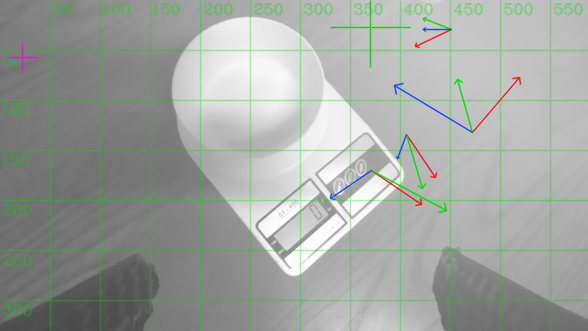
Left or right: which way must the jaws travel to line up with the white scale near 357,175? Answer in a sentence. Horizontally, the white scale near 357,175 is offset from the gripper to the right.
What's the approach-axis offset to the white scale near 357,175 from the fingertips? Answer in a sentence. Only counting the approach direction, the white scale near 357,175 is forward of the fingertip plane by 7.3 inches.
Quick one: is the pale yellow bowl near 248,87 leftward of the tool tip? yes
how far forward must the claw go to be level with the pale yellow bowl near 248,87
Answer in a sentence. The forward distance from the fingertips along the tool axis to the pale yellow bowl near 248,87 is 8.2 inches.
